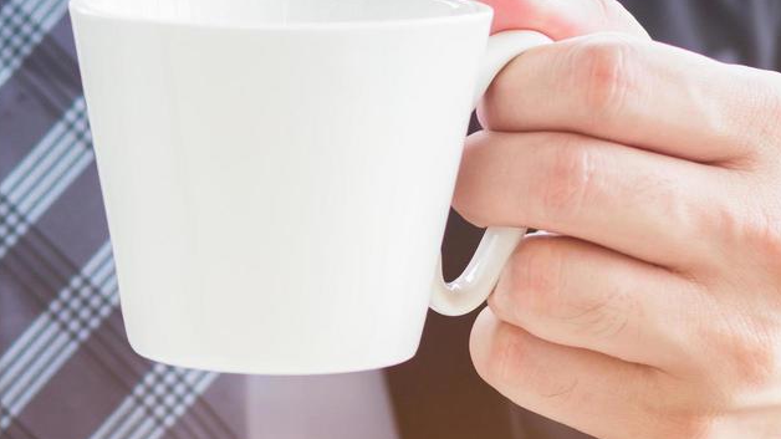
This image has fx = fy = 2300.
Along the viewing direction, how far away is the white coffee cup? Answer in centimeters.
about 46.6 centimetres
